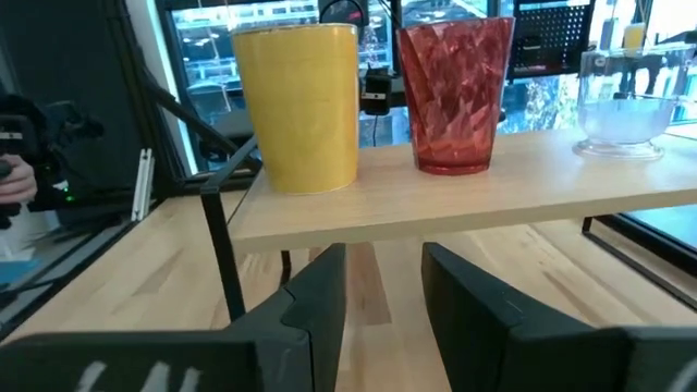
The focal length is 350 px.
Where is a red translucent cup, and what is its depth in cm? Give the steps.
Location: (453, 52)
Edge pixels: (454, 21), (471, 172)
Size in the image = sqrt((471 - 454)^2 + (172 - 21)^2) = 152 px
Physical size: about 11.6 cm
Distance from the camera = focal length * physical size / size in the image = 350 * 11.6 / 152 = 26.7 cm
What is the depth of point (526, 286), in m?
0.38
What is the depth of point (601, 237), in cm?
46.1
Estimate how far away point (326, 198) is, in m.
0.27
